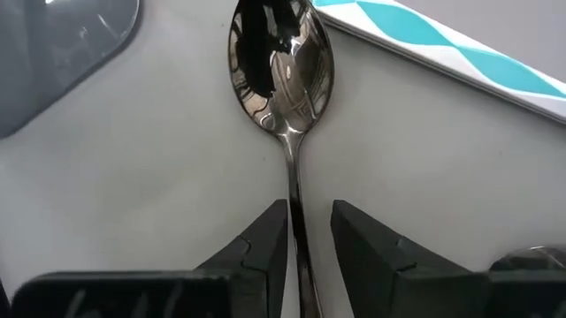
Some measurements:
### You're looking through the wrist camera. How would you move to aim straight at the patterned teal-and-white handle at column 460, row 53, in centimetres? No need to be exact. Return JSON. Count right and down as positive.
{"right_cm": 5, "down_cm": -6}

